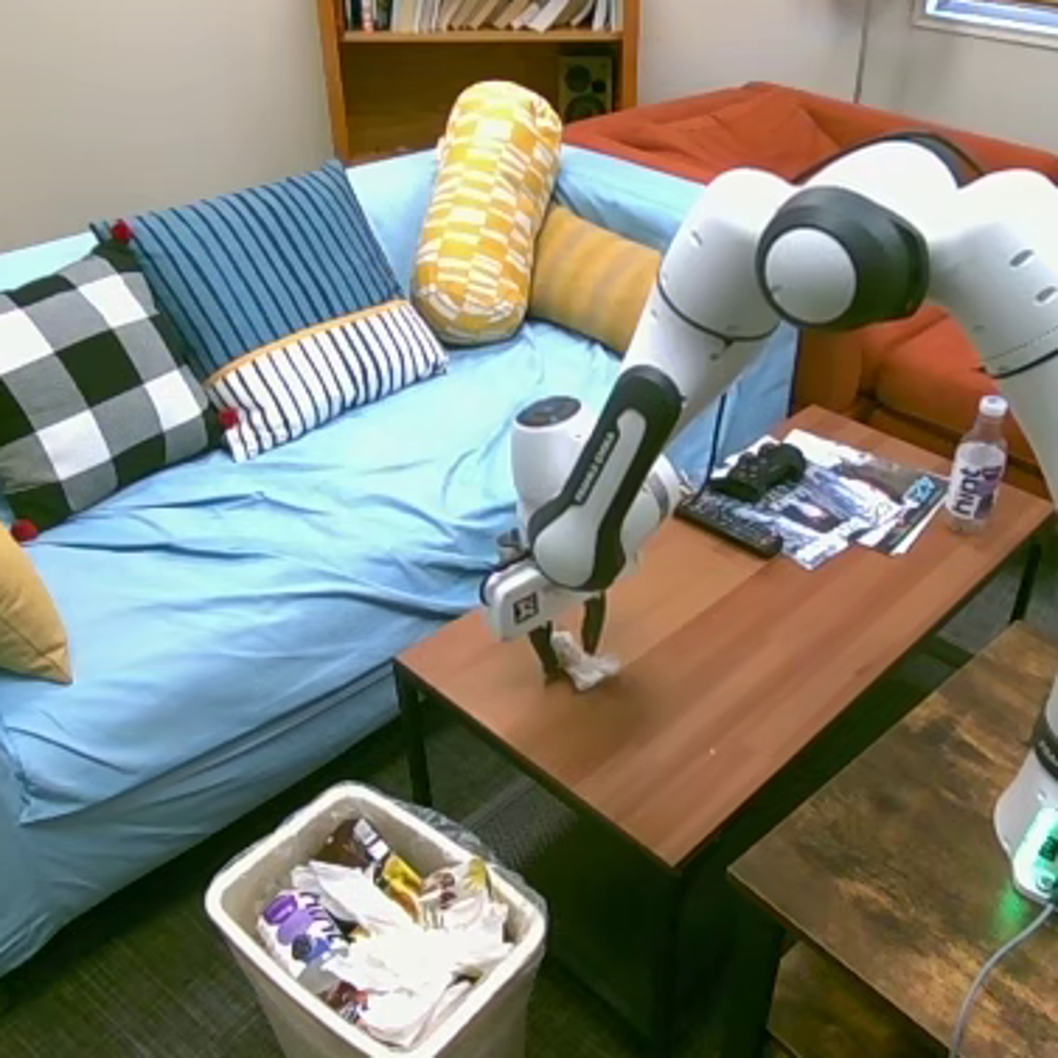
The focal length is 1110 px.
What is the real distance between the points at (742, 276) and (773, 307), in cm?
4.2
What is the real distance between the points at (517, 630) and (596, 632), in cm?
12.9
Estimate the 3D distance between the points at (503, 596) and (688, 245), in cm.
44.5
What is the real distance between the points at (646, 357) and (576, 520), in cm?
17.0
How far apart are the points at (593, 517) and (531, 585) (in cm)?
20.8
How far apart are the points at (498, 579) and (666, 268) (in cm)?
39.9
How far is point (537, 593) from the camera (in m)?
1.211
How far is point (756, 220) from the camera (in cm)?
85.6
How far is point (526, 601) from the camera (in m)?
1.206
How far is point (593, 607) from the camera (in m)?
1.287
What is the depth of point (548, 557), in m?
1.050
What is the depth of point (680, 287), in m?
0.914
